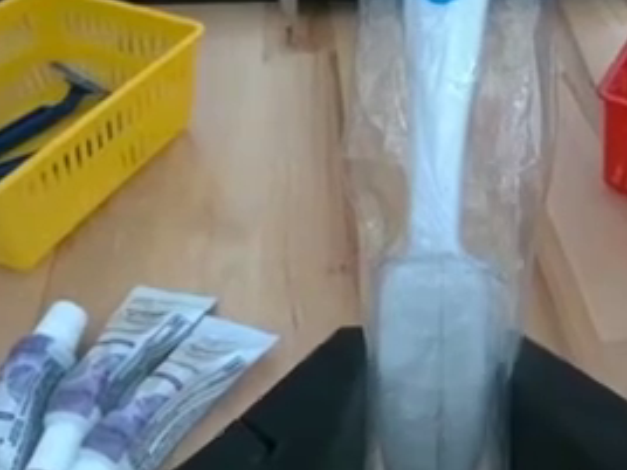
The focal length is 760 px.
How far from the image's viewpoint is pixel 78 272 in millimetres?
341

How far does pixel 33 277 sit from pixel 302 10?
10.62 inches

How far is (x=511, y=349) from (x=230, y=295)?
0.24 m

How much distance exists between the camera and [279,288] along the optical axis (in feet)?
1.08

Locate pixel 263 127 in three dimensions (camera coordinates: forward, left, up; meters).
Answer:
(0.416, 0.026, 0.059)

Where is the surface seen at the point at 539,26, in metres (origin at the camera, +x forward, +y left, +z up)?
(0.111, -0.034, 0.031)

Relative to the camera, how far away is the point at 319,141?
0.41m

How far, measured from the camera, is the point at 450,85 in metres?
0.10

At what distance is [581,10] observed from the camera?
51.0 centimetres

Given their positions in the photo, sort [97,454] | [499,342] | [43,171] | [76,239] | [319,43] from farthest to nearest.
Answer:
1. [319,43]
2. [76,239]
3. [43,171]
4. [97,454]
5. [499,342]

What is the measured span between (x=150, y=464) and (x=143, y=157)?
17.2cm

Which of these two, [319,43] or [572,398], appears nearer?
[572,398]

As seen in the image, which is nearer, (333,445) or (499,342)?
(333,445)

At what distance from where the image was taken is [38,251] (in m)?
0.34

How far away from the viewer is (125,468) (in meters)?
0.25

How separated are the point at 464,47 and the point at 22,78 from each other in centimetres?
36.7

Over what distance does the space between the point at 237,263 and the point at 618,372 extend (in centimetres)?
16.8

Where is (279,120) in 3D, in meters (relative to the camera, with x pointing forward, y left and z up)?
(0.422, 0.018, 0.064)

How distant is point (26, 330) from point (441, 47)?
259mm

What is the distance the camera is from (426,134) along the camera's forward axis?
0.333 ft

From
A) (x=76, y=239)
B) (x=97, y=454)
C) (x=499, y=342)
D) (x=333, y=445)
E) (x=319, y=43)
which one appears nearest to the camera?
(x=333, y=445)

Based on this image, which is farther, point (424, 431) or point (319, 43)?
point (319, 43)

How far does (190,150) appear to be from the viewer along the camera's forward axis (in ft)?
1.32
